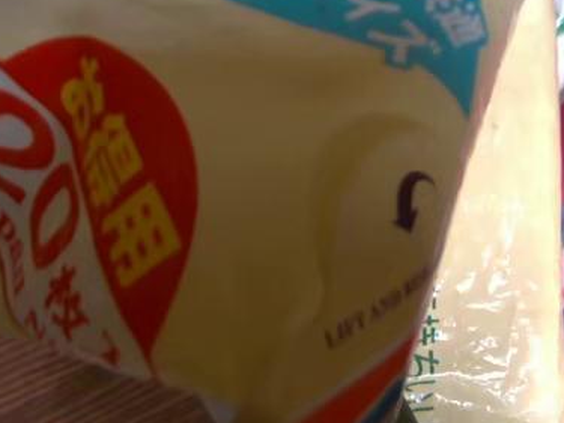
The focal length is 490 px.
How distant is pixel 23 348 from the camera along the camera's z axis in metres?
0.197

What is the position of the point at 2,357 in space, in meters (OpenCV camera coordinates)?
(-0.111, 0.058, 0.198)

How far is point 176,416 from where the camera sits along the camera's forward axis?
205 mm

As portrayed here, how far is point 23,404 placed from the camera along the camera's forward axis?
0.203 meters

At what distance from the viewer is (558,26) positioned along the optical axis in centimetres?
13.0

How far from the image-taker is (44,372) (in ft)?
0.656

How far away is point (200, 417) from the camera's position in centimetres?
20.6

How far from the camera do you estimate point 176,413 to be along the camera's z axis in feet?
0.672

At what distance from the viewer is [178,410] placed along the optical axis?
0.672 ft

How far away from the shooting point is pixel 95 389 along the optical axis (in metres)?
0.202

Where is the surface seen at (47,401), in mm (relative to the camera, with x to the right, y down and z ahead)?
(-96, 78, 203)
